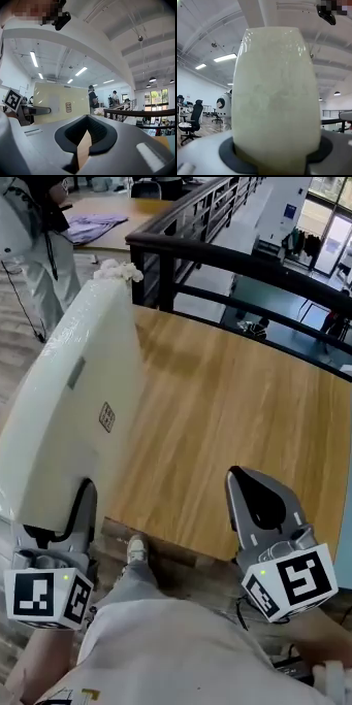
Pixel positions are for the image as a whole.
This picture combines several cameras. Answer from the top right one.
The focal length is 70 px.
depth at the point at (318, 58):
2.648 metres
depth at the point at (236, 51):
3.037 metres
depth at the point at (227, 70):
4.819 metres
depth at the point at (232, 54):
2.178 metres
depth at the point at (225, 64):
4.182 metres
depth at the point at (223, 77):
5.939 metres
